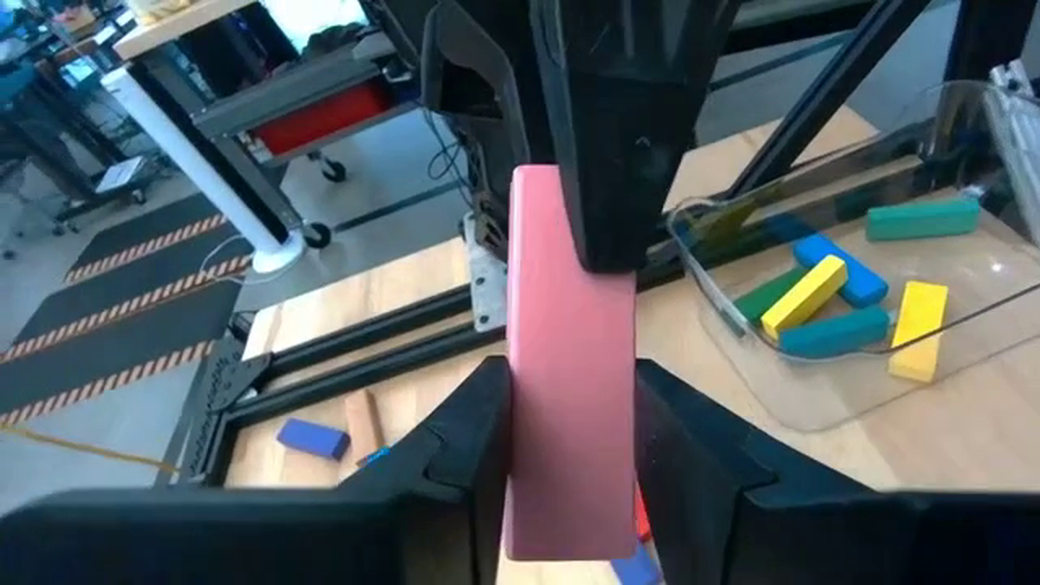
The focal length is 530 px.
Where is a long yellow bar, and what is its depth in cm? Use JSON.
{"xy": [800, 303], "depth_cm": 39.5}
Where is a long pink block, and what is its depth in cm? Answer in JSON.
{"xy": [572, 306], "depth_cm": 10.2}
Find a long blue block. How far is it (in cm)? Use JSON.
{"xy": [309, 437], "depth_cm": 49.3}
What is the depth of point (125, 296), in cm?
273.5
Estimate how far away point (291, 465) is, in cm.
49.3
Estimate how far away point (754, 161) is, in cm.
42.9
